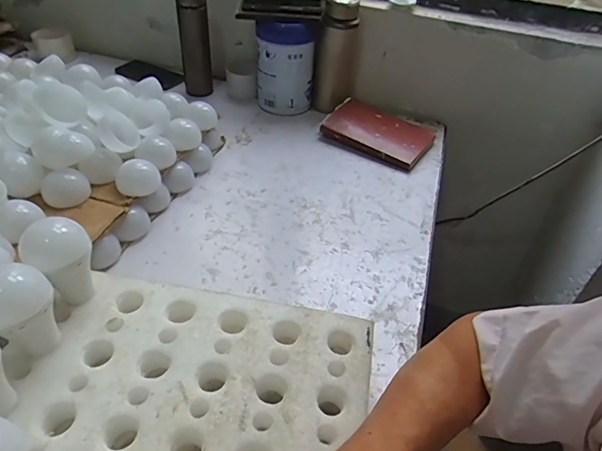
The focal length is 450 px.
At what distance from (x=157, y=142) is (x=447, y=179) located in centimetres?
69.6

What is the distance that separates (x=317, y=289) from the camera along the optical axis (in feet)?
2.097

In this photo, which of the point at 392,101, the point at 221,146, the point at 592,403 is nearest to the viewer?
the point at 592,403

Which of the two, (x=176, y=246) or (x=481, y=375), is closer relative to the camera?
(x=481, y=375)

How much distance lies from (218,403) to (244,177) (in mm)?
478

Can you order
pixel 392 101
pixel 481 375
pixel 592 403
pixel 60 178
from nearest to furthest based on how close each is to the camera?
pixel 592 403 → pixel 481 375 → pixel 60 178 → pixel 392 101

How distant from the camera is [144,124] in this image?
78.5cm

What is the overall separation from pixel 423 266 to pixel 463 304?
0.729m

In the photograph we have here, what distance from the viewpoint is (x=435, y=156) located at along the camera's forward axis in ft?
3.015

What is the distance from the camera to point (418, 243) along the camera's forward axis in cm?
72.5

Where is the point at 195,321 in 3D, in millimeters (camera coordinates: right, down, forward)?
(-117, 107, 502)

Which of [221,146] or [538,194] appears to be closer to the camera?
[221,146]

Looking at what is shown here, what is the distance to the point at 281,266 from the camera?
67.1 cm

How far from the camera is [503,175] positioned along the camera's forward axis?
1.029 meters

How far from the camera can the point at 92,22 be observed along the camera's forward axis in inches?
46.97

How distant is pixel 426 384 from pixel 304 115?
76.2 cm

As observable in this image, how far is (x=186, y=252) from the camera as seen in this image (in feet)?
2.247

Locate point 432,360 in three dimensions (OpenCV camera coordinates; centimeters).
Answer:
(11.4, 11.8, 38.7)

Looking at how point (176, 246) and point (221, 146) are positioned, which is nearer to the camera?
point (176, 246)

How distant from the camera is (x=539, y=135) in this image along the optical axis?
95.2 cm

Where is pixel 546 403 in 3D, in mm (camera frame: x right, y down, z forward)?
(173, 125, 310)

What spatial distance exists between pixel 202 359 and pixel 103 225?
0.290m

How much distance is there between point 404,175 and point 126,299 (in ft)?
1.823
